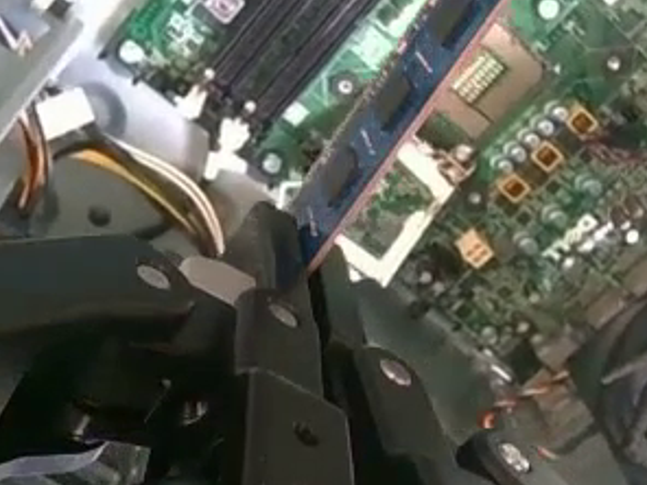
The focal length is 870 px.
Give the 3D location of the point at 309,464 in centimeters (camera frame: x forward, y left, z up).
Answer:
(8.5, 0.1, -2.2)

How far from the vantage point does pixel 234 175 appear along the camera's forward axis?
37.3 cm

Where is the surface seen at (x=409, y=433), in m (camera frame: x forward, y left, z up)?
(0.108, -0.011, -0.024)

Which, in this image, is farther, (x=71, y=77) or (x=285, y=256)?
(x=71, y=77)

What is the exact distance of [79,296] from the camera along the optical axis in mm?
95

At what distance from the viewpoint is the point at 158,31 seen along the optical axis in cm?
33.5

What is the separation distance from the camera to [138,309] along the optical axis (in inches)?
3.92

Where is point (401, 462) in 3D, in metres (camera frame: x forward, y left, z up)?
(0.096, -0.009, -0.025)

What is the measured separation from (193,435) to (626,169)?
0.31 meters

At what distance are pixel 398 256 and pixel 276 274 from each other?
9.22 inches

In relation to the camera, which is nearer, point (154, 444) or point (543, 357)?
point (154, 444)

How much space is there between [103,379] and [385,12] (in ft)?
0.86

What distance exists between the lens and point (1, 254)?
94 mm

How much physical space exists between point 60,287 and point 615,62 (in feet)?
1.00

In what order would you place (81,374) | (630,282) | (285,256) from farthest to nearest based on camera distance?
(630,282) > (285,256) > (81,374)

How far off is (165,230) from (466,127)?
135 mm

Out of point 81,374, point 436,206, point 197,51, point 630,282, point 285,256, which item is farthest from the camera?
point 630,282

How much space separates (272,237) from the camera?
145mm

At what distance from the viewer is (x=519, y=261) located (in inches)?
15.42

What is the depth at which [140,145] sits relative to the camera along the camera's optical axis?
1.194 ft

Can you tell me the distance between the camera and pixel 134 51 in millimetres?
337

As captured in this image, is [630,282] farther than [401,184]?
Yes

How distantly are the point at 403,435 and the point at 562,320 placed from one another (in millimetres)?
314
